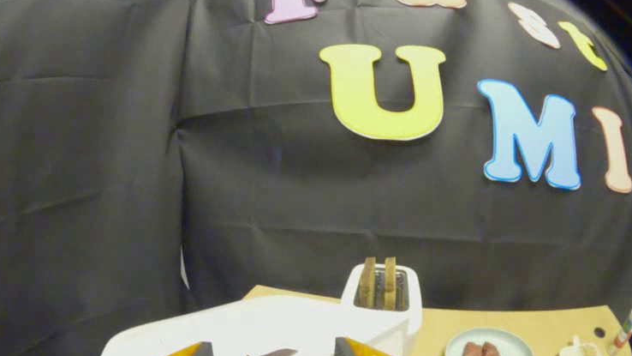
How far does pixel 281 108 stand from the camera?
29.95 inches

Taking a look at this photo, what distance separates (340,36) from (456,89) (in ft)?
1.198

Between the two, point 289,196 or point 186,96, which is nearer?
point 289,196

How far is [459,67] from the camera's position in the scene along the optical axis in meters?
0.636

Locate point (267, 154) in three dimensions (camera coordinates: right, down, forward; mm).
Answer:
(-136, -77, 775)

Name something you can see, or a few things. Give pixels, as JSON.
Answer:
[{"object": "cooker lid", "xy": [251, 350]}]

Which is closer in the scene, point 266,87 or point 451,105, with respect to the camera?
point 451,105

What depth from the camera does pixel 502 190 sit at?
61.3cm

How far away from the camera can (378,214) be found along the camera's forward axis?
2.332 ft

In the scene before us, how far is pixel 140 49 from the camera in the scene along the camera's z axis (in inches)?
27.57

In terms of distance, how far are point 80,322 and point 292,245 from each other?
711mm

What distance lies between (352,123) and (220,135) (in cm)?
40.4

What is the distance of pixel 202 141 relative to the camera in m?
0.832

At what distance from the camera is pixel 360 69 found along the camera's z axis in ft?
2.300

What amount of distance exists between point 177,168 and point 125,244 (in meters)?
0.347

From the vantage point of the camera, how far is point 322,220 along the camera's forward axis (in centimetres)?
74.5

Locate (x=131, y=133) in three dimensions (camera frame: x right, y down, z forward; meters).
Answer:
(-0.552, -0.183, 0.695)
